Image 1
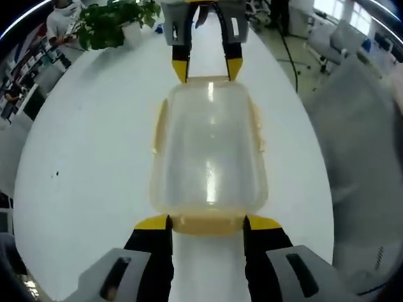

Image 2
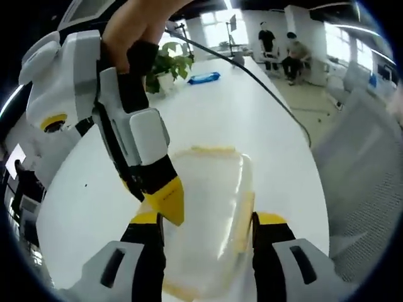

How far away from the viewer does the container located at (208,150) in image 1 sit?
Approx. 180mm
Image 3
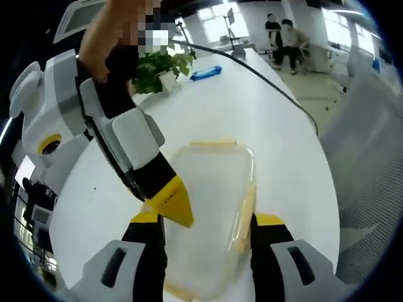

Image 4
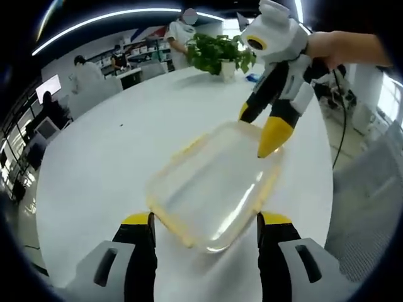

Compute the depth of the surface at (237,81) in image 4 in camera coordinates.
Approx. 642mm
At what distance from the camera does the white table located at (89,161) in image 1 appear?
Approx. 241mm
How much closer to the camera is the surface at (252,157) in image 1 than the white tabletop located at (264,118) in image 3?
101mm
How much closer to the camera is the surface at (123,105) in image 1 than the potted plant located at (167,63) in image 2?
227mm
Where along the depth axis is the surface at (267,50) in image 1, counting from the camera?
Approx. 359mm
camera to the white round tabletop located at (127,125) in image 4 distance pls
Approx. 375mm
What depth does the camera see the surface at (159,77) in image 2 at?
Approx. 531mm
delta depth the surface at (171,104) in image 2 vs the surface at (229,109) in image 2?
Approx. 134mm
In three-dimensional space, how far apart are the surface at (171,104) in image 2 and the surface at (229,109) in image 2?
Approx. 258mm
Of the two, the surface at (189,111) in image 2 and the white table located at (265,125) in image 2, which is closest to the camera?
The white table located at (265,125) in image 2
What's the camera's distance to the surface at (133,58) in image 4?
Approx. 3241mm
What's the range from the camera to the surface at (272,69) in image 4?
Approx. 151mm
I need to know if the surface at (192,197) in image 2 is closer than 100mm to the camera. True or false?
False
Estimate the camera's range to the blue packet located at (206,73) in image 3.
Approx. 615mm
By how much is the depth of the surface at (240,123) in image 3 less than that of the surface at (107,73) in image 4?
2599mm
